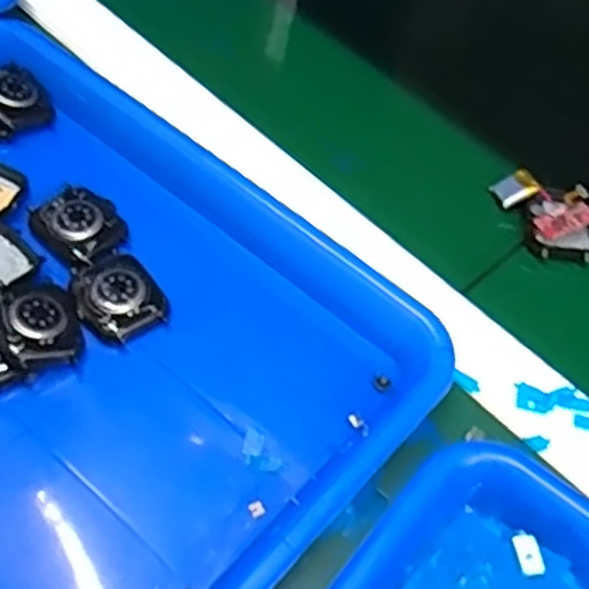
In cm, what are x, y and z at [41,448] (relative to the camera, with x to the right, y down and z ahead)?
(-10.6, 6.5, 34.5)

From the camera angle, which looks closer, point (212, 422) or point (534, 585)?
point (534, 585)

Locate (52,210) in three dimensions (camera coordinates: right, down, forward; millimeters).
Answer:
(-120, -42, 408)

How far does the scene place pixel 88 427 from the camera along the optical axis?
0.354 metres

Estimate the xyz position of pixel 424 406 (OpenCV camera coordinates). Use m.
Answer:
(0.054, 0.047, 0.348)

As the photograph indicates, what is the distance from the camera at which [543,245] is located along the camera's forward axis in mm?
438

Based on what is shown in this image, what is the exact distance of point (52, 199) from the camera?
41.4 cm

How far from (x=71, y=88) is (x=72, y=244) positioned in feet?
0.411

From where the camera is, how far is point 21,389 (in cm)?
35.7

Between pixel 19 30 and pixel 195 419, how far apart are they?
0.256 metres

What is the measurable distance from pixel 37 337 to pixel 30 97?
155 mm

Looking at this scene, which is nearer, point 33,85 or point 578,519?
point 578,519

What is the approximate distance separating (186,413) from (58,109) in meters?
0.196

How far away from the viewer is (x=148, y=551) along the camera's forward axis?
1.072 ft

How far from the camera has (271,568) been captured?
0.304 m

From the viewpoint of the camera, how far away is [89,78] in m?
0.490

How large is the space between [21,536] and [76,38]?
317 mm

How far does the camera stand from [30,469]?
0.339 meters

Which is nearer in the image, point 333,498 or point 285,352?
point 333,498

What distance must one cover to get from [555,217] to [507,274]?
39 millimetres

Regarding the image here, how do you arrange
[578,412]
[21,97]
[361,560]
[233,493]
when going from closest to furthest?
[361,560]
[233,493]
[578,412]
[21,97]

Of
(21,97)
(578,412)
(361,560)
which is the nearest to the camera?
(361,560)

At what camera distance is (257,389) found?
376 millimetres
